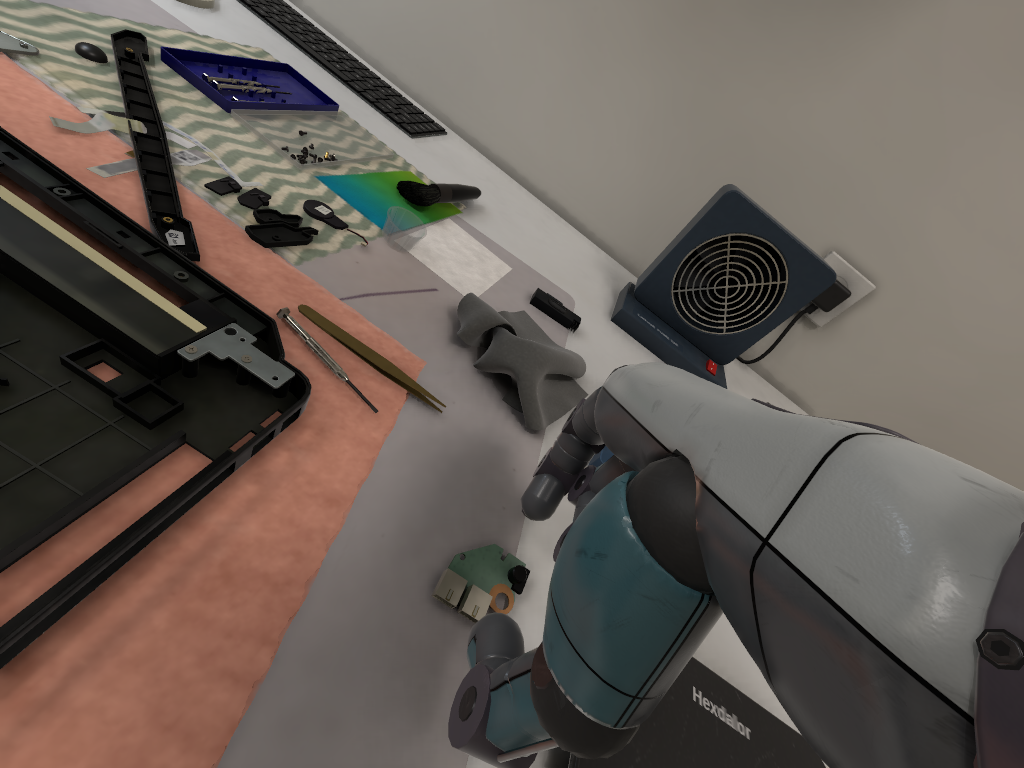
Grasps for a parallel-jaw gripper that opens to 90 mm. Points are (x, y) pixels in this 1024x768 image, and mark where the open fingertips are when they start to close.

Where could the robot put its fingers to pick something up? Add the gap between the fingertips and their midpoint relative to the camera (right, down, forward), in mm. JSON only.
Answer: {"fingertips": [[500, 414], [544, 405]], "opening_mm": 48, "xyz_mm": [9, 19, 304]}

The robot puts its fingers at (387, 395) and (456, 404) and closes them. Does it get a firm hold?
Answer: No

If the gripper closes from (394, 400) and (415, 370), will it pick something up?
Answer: Yes

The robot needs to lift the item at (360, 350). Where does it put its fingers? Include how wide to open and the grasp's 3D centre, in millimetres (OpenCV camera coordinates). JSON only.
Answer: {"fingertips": [[366, 380], [395, 356]], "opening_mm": 32, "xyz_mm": [-84, -10, 265]}

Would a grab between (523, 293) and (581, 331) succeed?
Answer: Yes

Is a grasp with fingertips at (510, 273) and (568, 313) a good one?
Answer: No

